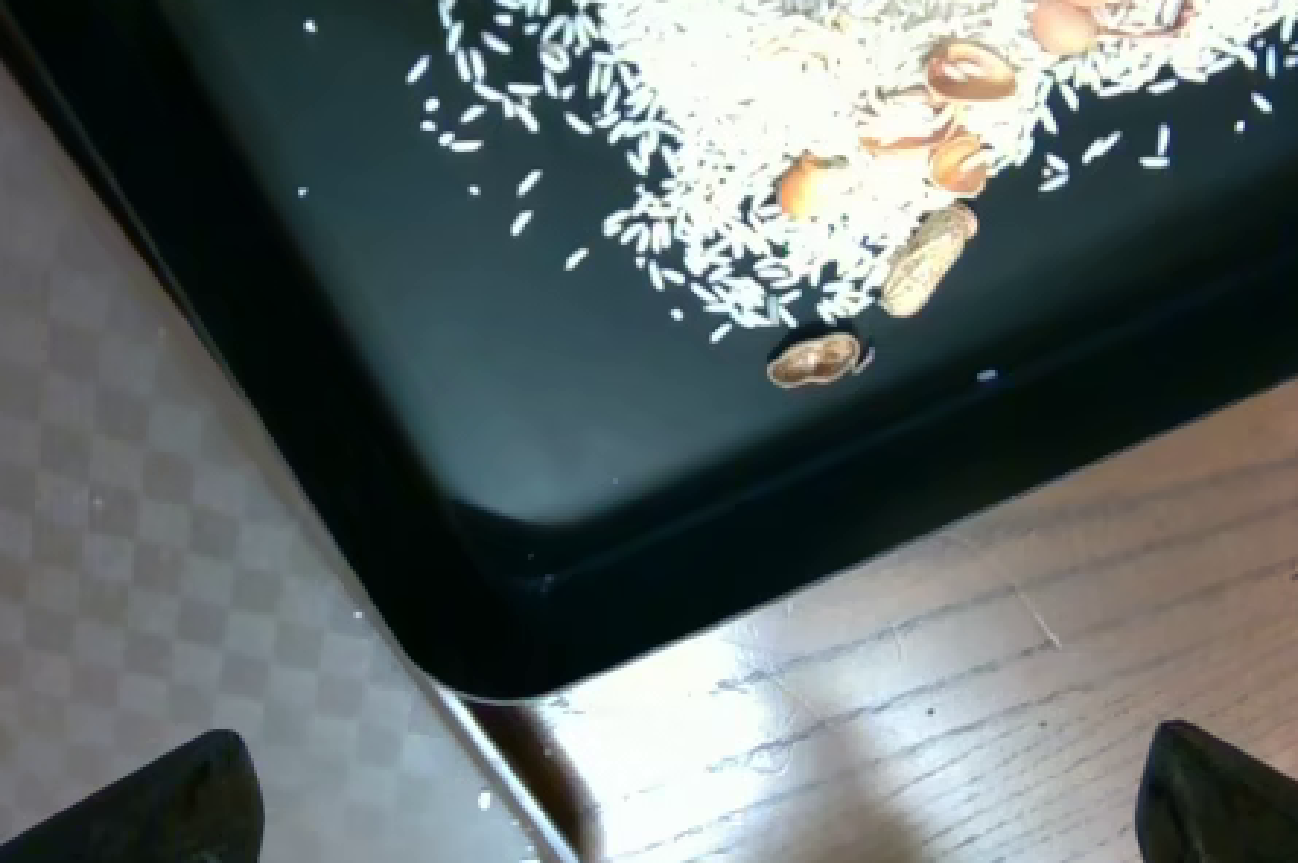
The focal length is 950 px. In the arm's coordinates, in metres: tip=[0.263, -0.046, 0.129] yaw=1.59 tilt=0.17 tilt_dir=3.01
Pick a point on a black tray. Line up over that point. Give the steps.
Black tray: at (581, 494)
Where the gripper would land: (667, 459)
Gap right in the picture ≈ -0.021 m
Gap up in the picture ≈ -0.010 m
Picture right, in the arm's axes = (cos(yaw), sin(yaw)) = (cos(1.59), sin(1.59)) = (-0.019, 1.000)
Picture up, in the arm's axes = (-sin(yaw), cos(yaw)) = (-1.000, -0.019)
Move = gap right × picture right + gap up × picture up = -0.021 × (-0.019, 1.000) + (-0.010) × (-1.000, -0.019) = (0.010, -0.021) m
Goal = tip + move = (0.263, -0.046) + (0.010, -0.021) = (0.273, -0.067) m
Length of the move = √(0.010² + (-0.021)²) = 0.023 m
Lined up already (within 0.02 m)? 0.023 ≥ 0.02, so no
